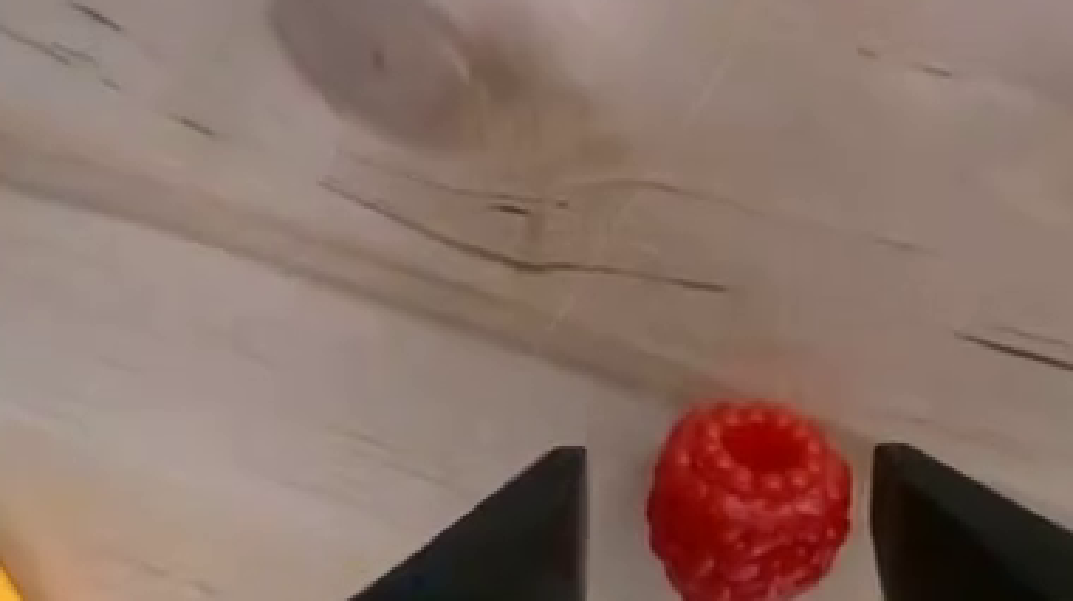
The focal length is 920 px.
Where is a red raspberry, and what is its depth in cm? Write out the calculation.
Location: (749, 509)
Opposite edges: (645, 513), (851, 513)
Apparent size = 851 - 645 = 206 px
True size ≈ 2.4 cm
Distance from the camera = focal length × true size / apparent size = 920 × 2.4 / 206 = 10.7 cm
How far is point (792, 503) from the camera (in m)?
0.103
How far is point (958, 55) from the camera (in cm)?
9.8
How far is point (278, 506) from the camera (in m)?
0.124
